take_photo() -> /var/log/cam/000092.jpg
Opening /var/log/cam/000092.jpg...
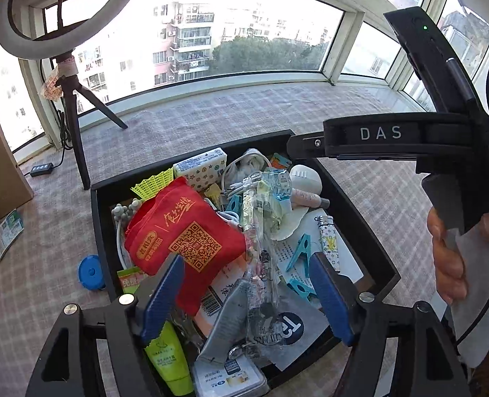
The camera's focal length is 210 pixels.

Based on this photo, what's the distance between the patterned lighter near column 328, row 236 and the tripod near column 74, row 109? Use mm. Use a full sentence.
distance from the patterned lighter near column 328, row 236 to the tripod near column 74, row 109 is roughly 414 mm

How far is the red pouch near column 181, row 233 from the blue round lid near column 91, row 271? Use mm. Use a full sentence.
The estimated distance from the blue round lid near column 91, row 271 to the red pouch near column 181, row 233 is 158 mm.

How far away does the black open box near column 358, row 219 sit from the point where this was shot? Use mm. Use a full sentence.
Measured from the camera, the black open box near column 358, row 219 is 289 mm away.

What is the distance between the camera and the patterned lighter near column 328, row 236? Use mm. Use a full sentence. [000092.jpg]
The patterned lighter near column 328, row 236 lies at roughly 261 mm from the camera.

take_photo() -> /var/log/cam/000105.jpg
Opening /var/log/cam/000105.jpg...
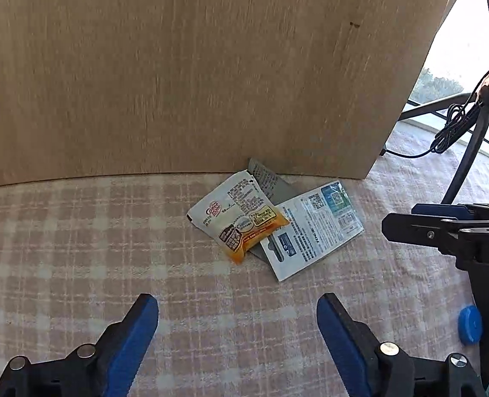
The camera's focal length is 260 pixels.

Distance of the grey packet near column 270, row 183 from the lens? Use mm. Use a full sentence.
Looking through the camera, the grey packet near column 270, row 183 is about 214 mm away.

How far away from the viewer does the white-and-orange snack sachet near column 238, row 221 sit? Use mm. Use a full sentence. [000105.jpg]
The camera is separated from the white-and-orange snack sachet near column 238, row 221 by 190 mm.

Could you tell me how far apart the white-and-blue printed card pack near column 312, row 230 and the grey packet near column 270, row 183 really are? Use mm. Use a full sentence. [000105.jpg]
The distance separating the white-and-blue printed card pack near column 312, row 230 and the grey packet near column 270, row 183 is roughly 52 mm.

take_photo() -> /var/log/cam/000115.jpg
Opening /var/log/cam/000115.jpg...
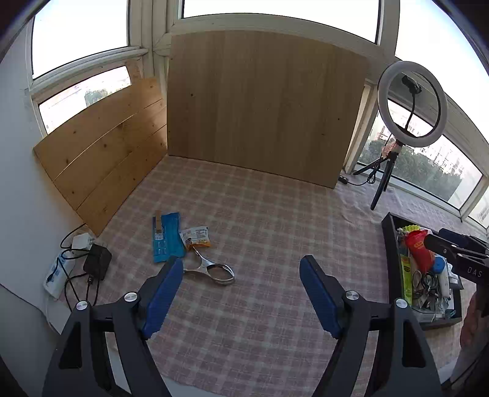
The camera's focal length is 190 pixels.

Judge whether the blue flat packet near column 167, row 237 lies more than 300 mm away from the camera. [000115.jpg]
yes

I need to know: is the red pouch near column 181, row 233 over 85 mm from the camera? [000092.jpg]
yes

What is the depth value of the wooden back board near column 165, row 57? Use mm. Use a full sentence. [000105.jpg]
The z-distance from the camera to the wooden back board near column 165, row 57 is 148 mm.

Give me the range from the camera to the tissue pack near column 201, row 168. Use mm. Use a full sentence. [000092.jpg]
The picture puts the tissue pack near column 201, row 168 at a depth of 279 mm.

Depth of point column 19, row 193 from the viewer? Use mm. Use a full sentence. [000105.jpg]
The picture puts point column 19, row 193 at a depth of 180 mm.

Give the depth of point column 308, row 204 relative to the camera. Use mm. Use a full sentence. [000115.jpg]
Seen from the camera, point column 308, row 204 lies at a depth of 465 mm.

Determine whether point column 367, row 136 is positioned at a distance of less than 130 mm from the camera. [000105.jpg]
no

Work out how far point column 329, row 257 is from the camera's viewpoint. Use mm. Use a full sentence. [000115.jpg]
The range from the camera to point column 329, row 257 is 364 mm.

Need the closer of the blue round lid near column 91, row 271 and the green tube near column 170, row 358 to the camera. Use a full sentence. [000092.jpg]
Looking at the blue round lid near column 91, row 271 and the green tube near column 170, row 358, what sits nearer the lens is the green tube.

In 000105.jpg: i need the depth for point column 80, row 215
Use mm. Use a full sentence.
Along the camera's viewing axis, point column 80, row 215 is 185 mm out.

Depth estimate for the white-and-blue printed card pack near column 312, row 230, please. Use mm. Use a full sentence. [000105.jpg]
From the lens, the white-and-blue printed card pack near column 312, row 230 is about 207 mm away.

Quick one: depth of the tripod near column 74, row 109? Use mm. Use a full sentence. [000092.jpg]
The z-distance from the camera to the tripod near column 74, row 109 is 225 mm.

